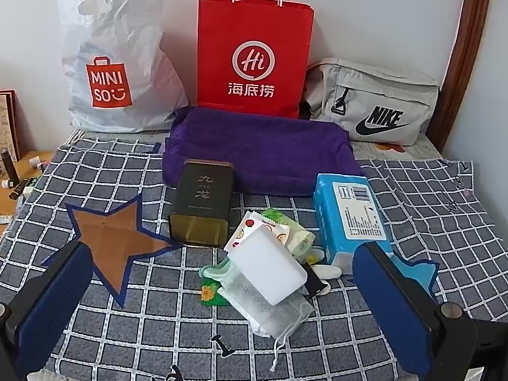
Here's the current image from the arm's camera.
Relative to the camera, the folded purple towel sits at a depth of 61.0 centimetres.
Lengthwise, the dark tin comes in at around 12.9 centimetres.
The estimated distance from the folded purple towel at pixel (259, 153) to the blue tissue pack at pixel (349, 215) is 24.3 centimetres.
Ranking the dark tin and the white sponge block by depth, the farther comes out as the dark tin.
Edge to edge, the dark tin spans 8.0 centimetres.
